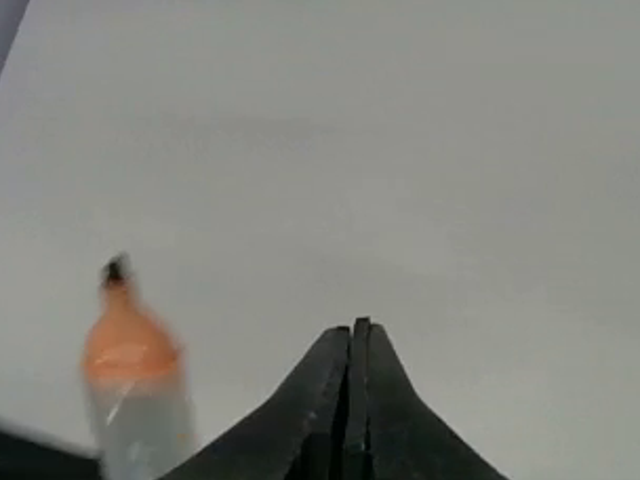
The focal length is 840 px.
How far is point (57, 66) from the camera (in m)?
0.648
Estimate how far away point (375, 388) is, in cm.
11.1
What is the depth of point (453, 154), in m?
0.424
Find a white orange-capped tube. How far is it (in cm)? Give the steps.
Location: (133, 356)
Edge pixels: (86, 381), (181, 366)
Apparent size = √((181 − 86)² + (381 − 366)²) = 96 px
Real size ≈ 2.1 cm
Distance = focal length × real size ÷ apparent size = 840 × 2.1 ÷ 96 = 18.4 cm
